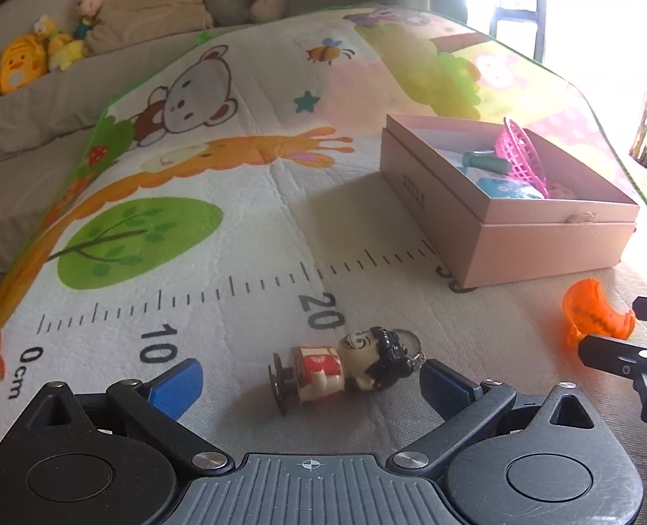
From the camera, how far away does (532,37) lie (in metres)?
1.982

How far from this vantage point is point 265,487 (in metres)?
0.049

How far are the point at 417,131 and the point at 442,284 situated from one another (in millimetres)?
199

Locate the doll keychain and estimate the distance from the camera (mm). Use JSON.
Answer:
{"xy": [345, 365], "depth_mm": 148}

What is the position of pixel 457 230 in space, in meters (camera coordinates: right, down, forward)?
(0.091, -0.022, 0.218)

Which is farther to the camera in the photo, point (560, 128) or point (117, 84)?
point (117, 84)

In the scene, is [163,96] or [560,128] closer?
[560,128]

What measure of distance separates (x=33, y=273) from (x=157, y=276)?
15.6 cm

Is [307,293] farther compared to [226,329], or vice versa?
[307,293]

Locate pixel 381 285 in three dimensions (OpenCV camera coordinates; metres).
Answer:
(0.038, 0.015, 0.224)

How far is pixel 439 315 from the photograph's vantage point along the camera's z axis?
203 mm

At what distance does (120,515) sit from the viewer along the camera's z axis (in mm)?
37

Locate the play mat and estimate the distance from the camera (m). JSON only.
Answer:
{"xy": [236, 233], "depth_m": 0.270}

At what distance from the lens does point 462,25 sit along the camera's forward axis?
0.514m

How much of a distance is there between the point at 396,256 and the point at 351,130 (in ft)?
1.060

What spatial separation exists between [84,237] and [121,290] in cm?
11.1

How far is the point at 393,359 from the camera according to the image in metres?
0.142

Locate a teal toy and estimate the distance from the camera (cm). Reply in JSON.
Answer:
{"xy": [487, 161], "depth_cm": 28.8}

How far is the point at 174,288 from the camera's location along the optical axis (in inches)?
8.55

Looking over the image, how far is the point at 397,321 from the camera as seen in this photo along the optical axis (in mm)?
199
